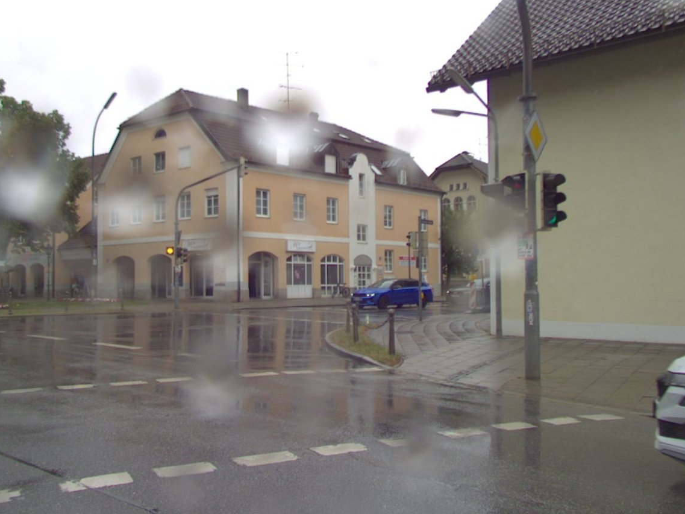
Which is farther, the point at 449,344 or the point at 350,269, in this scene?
the point at 350,269

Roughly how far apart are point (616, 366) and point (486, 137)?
226 inches

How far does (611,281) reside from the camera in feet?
44.4

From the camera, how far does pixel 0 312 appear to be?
28.6 metres

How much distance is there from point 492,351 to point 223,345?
23.8 metres

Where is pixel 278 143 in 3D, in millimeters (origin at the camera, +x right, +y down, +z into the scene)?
(-4007, -6817, 36815)

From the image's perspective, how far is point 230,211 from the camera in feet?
112

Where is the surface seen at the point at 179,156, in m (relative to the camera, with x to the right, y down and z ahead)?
(-10.13, -6.04, 36.45)

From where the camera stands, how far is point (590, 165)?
13855mm

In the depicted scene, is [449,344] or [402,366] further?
[449,344]

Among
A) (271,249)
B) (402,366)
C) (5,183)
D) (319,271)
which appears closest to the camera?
(402,366)

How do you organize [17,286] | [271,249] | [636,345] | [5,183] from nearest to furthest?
1. [636,345]
2. [5,183]
3. [271,249]
4. [17,286]

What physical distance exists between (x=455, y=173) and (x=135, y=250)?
123ft

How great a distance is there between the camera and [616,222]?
13.5 meters

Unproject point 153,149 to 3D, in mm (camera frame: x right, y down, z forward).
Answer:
(-12120, -6753, 37522)

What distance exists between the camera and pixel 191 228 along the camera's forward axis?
3562 centimetres

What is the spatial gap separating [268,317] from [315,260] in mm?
4929

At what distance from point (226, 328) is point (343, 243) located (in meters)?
10.6

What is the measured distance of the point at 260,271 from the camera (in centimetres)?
3687

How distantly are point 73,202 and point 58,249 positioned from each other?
7.97 meters

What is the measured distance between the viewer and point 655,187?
13151mm

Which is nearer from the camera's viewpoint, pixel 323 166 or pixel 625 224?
pixel 625 224

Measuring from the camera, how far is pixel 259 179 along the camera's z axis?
35.4 meters
